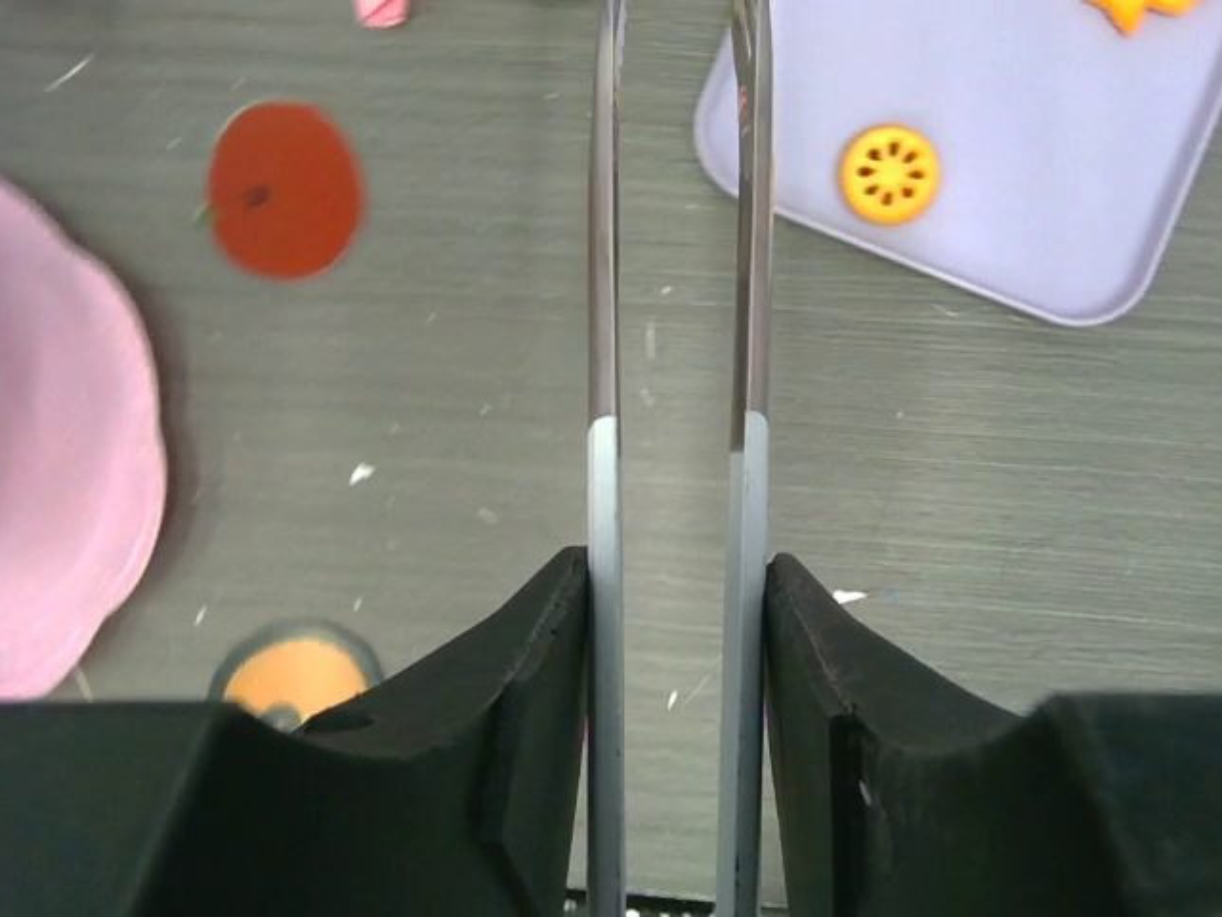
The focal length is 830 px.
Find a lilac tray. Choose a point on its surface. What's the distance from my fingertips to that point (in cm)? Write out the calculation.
Where the fingertips would meet: pixel (674, 569), depth ≈ 14.9 cm
Lilac tray: pixel (1062, 109), depth ≈ 38.3 cm
Ahead = object depth - fingertip depth = 38.3 - 14.9 = 23.4 cm
Right of the fingertips ≈ 17.7 cm
Down from the fingertips ≈ -18.6 cm
Total distance = √(ahead² + right² + down²) = √(23.4² + 17.7² + (-18.6)²) = 34.7 cm
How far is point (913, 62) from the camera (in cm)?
38.4
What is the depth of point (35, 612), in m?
0.395
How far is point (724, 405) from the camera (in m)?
0.393
